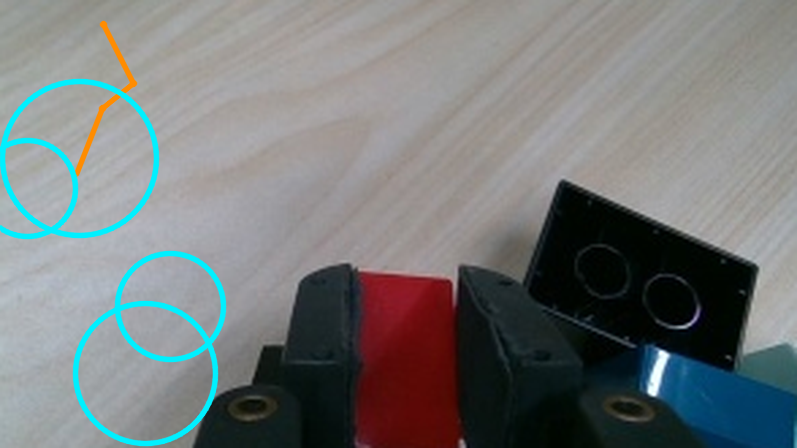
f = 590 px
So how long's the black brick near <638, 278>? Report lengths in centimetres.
4.8 cm
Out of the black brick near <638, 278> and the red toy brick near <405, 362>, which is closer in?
the red toy brick
